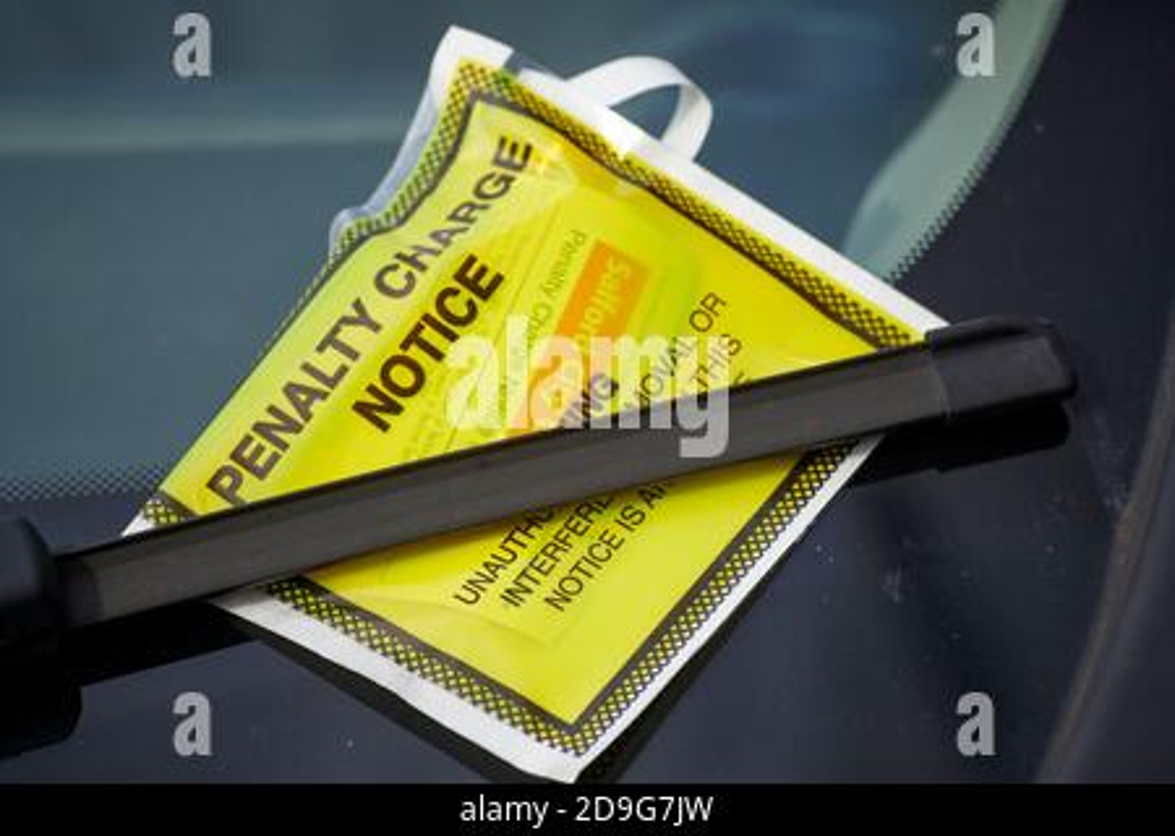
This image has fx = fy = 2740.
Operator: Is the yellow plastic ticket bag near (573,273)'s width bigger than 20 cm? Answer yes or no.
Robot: no
